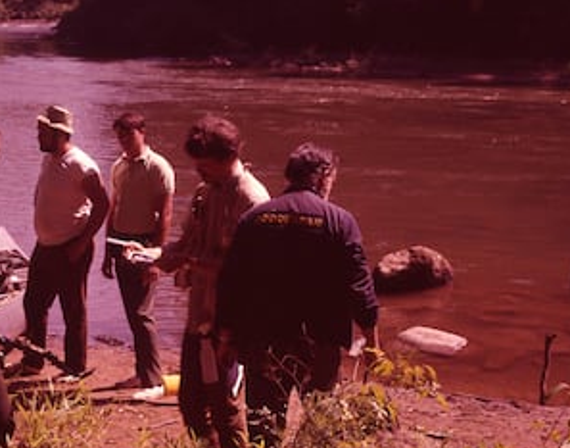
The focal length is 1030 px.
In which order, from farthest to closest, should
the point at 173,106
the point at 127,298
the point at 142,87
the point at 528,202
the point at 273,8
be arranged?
the point at 273,8, the point at 142,87, the point at 173,106, the point at 528,202, the point at 127,298

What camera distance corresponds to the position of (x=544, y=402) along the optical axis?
720 centimetres

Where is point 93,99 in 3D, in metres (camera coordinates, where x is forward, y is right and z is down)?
(29.74, -5.60, -3.63)

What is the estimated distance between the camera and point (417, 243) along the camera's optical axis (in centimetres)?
1329

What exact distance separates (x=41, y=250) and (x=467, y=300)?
508 cm

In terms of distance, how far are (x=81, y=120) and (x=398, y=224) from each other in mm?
12942

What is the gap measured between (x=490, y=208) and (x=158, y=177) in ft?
31.6

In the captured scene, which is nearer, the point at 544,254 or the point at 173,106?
the point at 544,254

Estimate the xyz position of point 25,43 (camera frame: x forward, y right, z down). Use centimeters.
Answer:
(6149, -1572, -1093)

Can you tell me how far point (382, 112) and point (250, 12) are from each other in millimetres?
26013

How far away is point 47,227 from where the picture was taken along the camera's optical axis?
21.3 ft

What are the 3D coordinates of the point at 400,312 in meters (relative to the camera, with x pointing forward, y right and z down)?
(9.97, 1.09, 0.83)

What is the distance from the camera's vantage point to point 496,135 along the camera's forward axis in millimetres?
22555

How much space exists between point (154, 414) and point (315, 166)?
259 centimetres

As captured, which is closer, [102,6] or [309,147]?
[309,147]

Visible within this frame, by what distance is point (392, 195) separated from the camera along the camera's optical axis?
16367 millimetres

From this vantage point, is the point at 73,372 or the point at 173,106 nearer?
the point at 73,372

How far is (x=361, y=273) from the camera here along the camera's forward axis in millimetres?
4358

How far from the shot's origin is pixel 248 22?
50344 mm

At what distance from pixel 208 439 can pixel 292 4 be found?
45384 mm

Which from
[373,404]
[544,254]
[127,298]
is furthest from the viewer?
[544,254]

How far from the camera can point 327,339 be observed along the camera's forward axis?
4.38m

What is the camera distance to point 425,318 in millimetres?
9809
